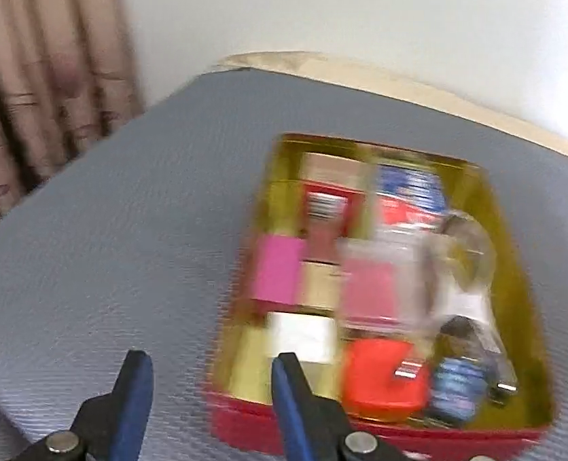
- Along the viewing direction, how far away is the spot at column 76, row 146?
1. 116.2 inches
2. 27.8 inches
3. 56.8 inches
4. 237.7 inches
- 2
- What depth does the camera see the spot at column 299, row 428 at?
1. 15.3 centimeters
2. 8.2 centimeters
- 2
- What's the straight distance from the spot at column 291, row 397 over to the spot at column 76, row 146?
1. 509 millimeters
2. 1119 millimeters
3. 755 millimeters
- 3
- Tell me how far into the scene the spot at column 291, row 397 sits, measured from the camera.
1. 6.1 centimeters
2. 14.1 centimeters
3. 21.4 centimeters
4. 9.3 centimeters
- 4
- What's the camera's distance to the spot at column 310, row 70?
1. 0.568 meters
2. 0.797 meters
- 1
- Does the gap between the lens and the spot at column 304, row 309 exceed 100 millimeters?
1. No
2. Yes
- 2
